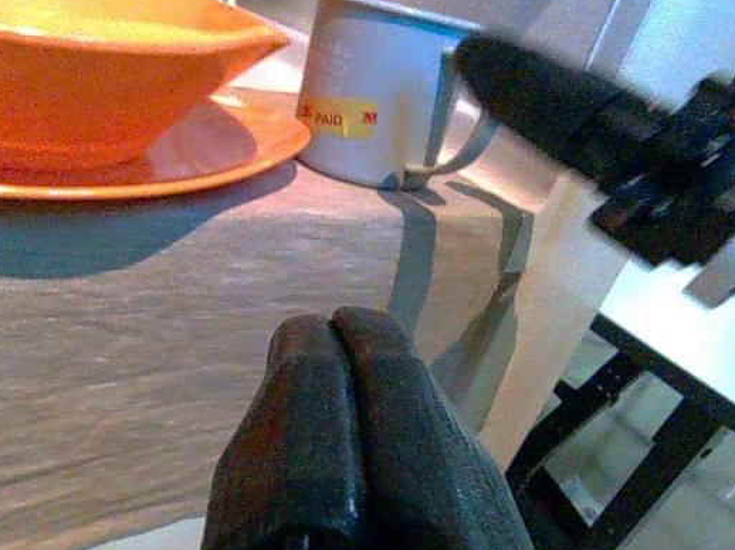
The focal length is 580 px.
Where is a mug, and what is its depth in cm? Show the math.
Location: (379, 80)
Edge pixels: (382, 185), (417, 10)
Apparent span = √((417 - 382)² + (185 - 10)²) = 178 px
True span ≈ 7.5 cm
Distance from the camera = focal length × true span / apparent span = 580 × 7.5 / 178 = 24.4 cm
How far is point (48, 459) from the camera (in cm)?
23.4
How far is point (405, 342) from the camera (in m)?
0.085
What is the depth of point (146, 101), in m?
0.168
